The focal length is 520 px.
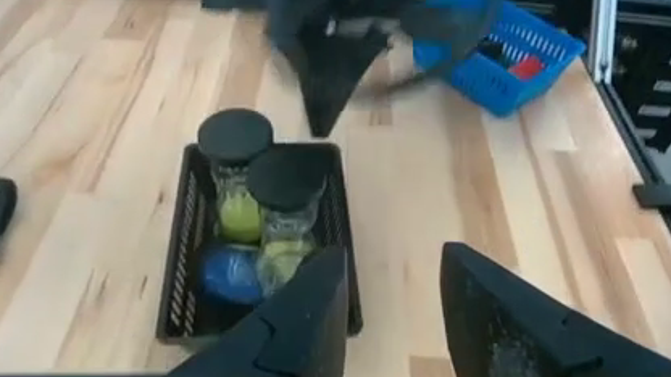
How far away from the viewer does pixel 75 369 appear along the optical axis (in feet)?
1.057

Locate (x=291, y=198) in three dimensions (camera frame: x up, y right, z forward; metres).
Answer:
(-0.006, -0.025, 0.293)

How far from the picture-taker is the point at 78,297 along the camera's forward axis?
35.4cm

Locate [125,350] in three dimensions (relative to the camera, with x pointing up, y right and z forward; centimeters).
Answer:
(-10.1, -13.2, 33.3)

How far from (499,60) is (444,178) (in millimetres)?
187

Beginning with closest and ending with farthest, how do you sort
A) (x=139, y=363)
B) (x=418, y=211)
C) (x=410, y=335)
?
(x=139, y=363) < (x=410, y=335) < (x=418, y=211)

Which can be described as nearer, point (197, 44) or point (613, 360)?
point (613, 360)

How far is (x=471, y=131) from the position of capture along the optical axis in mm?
498

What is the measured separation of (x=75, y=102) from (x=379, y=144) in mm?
283

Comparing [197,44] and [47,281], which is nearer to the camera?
[47,281]

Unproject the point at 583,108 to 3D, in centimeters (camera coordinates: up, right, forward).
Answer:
(8.4, 26.0, 53.7)

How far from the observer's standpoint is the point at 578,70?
23.01 inches

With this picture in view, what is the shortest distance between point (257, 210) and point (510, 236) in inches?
8.11

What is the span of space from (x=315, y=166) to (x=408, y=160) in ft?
0.579

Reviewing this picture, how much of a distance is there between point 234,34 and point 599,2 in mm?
412

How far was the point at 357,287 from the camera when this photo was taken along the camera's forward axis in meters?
0.369

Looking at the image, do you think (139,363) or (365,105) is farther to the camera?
(365,105)

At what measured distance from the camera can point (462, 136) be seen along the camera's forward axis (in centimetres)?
49.3

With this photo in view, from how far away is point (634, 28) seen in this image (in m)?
0.637

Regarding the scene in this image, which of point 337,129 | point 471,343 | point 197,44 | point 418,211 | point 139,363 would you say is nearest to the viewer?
point 471,343

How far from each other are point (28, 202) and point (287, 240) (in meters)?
0.221

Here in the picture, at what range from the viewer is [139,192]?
419 mm

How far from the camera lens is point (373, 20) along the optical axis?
1.032 ft
